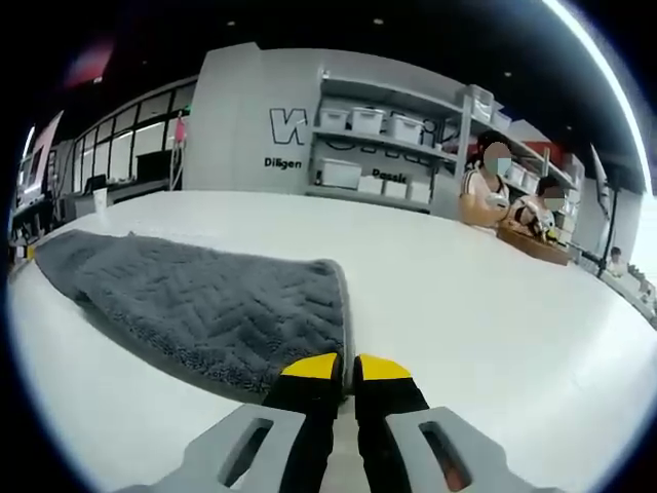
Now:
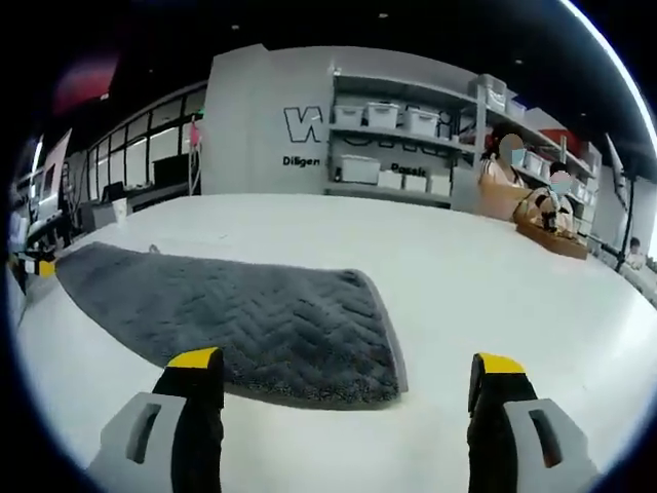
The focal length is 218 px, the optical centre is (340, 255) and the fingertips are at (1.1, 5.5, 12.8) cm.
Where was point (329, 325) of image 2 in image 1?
[284, 313]
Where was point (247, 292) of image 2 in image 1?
[211, 276]
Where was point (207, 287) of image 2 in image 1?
[173, 269]
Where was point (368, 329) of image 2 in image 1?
[326, 321]
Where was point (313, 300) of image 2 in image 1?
[275, 288]
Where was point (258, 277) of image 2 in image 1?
[225, 264]
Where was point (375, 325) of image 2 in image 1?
[334, 315]
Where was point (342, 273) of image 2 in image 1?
[312, 264]
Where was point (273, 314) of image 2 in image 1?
[230, 300]
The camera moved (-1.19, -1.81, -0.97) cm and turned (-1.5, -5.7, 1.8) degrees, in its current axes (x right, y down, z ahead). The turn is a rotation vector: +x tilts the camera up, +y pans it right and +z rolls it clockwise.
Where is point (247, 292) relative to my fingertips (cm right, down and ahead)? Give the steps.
In image 1: (211, 276)
Lens distortion: large, but it has little effect on this depth
Corrected for the turn = (211, 276) rotated by (1.5, 5.7, -1.8) degrees = (240, 273)
Parallax in y = 273 - 292 = -19 px
Pixels from centre = 273 - 255 = 18 px
Depth = (focal length × move down - pixels from centre × move ahead) / parallax = (218 × (-1.81) - 18 × (-0.97)) / (-19) = (-394.58 - (-17.46)) / (-19) = -377.12 / (-19) = 19.8 cm
Right of the camera ≈ -9.2 cm
Down from the camera ≈ 3.6 cm
Offset = (right, down, depth) - fingertips = (-9.2, 3.6, 19.8) - (1.1, 5.5, 12.8) = (-10.3, -1.9, 7.0) cm
Would the fingertips close on that exact spot? no
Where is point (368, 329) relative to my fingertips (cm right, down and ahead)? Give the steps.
In image 1: (326, 321)
Lens distortion: too large to triangulate
Estimated depth ≈ 16.9 cm
Right of the camera ≈ 2.2 cm
Down from the camera ≈ 6.0 cm
Offset = (right, down, depth) - fingertips = (2.2, 6.0, 16.9) - (1.1, 5.5, 12.8) = (1.1, 0.5, 4.1) cm
Would the fingertips close on that exact spot? no
